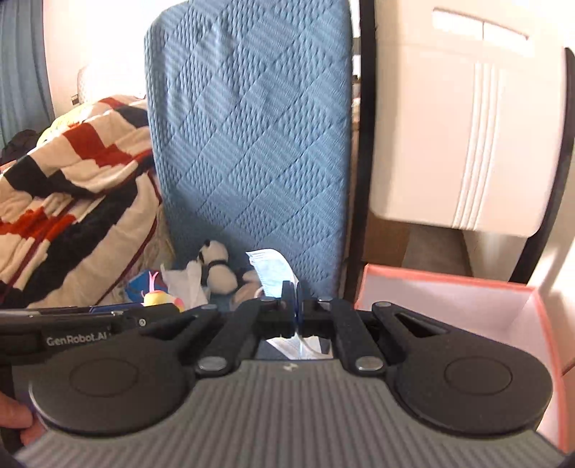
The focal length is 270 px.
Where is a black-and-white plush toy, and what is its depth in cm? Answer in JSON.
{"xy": [220, 278], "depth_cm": 47.4}
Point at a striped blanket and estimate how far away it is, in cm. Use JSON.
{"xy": [81, 202], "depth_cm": 44.6}
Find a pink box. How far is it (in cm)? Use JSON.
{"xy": [506, 312], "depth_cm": 32.4}
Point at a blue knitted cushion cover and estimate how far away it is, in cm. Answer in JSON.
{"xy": [250, 81], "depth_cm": 33.5}
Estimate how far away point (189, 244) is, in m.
0.527
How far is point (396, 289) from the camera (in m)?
0.372
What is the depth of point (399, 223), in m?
0.886
